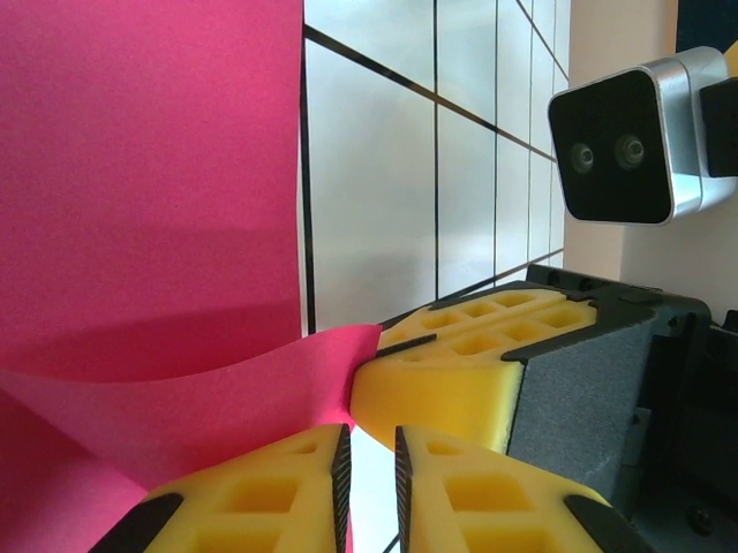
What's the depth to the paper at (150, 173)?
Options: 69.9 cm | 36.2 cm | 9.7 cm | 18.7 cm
9.7 cm
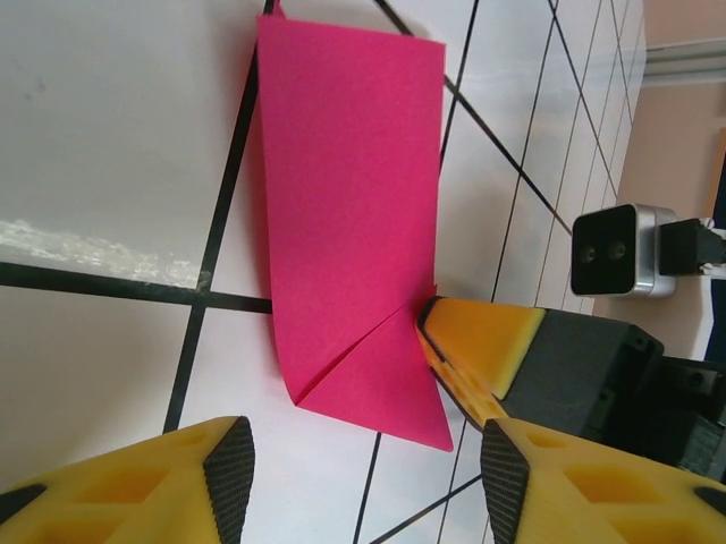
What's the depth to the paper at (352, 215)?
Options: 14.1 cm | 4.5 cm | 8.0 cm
14.1 cm
